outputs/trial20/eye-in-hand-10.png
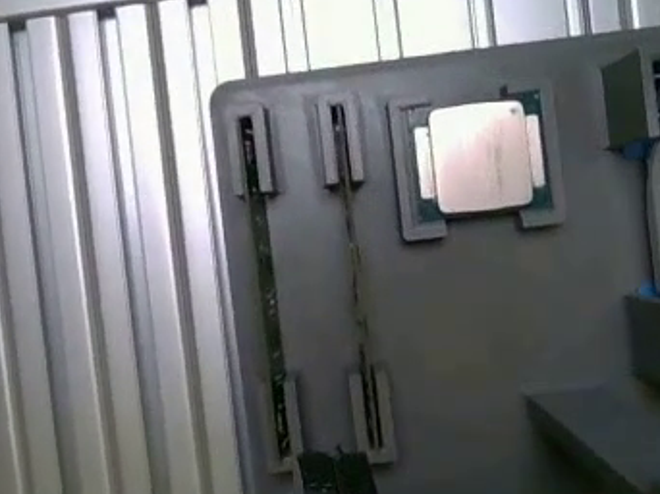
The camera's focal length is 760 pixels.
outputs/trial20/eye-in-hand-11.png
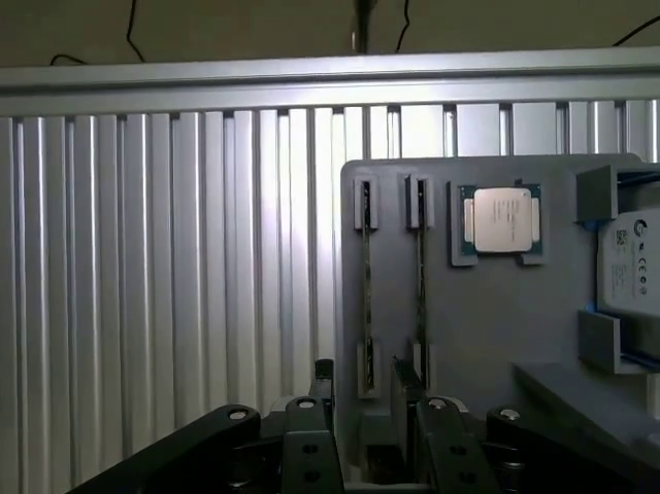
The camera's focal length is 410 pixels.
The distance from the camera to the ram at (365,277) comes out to 278 mm.
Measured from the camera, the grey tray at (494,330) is 279 mm away.
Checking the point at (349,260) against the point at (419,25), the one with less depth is the point at (349,260).
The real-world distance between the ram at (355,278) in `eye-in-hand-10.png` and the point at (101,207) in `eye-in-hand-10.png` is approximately 114 mm.
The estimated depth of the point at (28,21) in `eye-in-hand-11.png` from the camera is 1171 mm.
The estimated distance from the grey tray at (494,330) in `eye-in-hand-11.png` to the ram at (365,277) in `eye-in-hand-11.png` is 96 mm.
